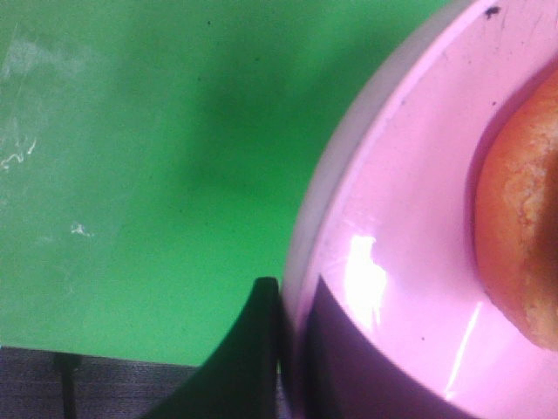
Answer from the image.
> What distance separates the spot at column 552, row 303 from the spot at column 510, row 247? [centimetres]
2cm.
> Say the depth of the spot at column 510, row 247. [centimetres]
14cm.
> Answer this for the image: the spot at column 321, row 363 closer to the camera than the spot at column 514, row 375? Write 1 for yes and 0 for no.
1
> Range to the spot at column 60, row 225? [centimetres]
18cm.
